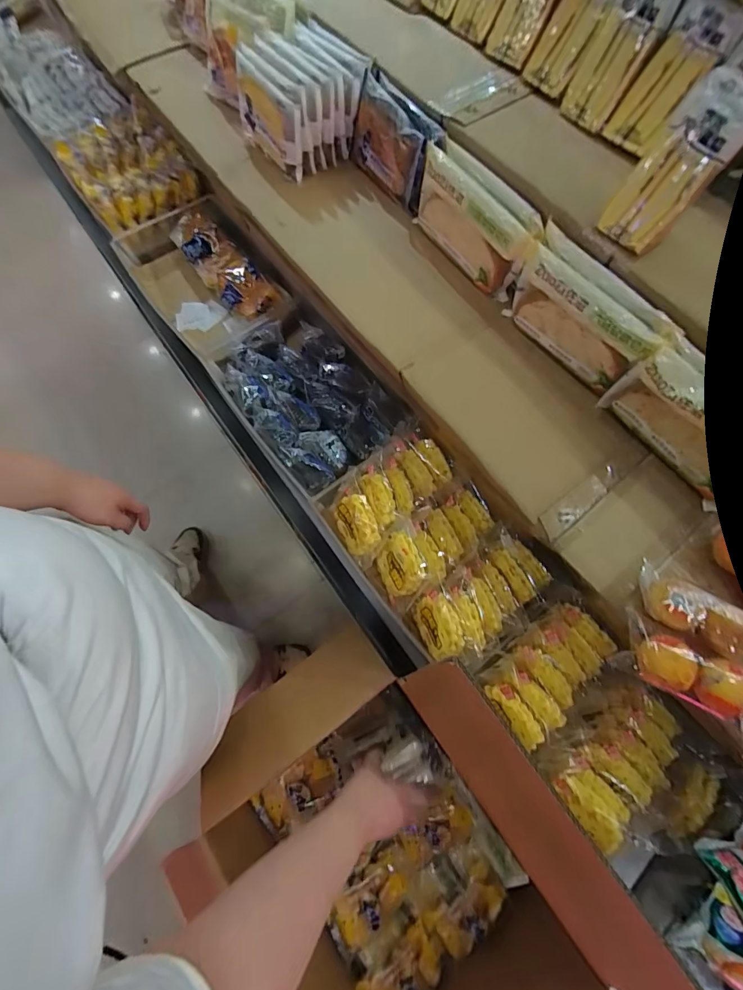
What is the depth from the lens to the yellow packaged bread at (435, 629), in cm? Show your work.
Opposite edges: (427, 592), (453, 657)
True size parallel to the image plane ~ 8.9 cm
Size in the image = sqrt((453 - 427)**2 + (657 - 592)**2) = 70 px
Focal length ~ 420 px
Distance = focal length * true size / size in the image = 420 * 8.9 / 70 = 53.4 cm
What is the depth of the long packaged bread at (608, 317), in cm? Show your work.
Opposite edges: (545, 225), (684, 340)
True size parallel to the image plane ~ 21.0 cm
Size in the image = sqrt((684 - 545)**2 + (340 - 225)**2) = 180 px
Distance = focal length * true size / size in the image = 420 * 21.0 / 180 = 49.0 cm
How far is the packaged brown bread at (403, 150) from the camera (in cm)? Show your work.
Opposite edges: (373, 67), (413, 215)
True size parallel to the image plane ~ 21.2 cm
Size in the image = sqrt((413 - 373)**2 + (215 - 67)**2) = 153 px
Distance = focal length * true size / size in the image = 420 * 21.2 / 153 = 58.2 cm
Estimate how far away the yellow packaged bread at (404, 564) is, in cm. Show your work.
Opposite edges: (386, 539), (415, 593)
True size parallel to the image plane ~ 8.2 cm
Size in the image = sqrt((415 - 386)**2 + (593 - 539)**2) = 61 px
Distance = focal length * true size / size in the image = 420 * 8.2 / 61 = 56.5 cm
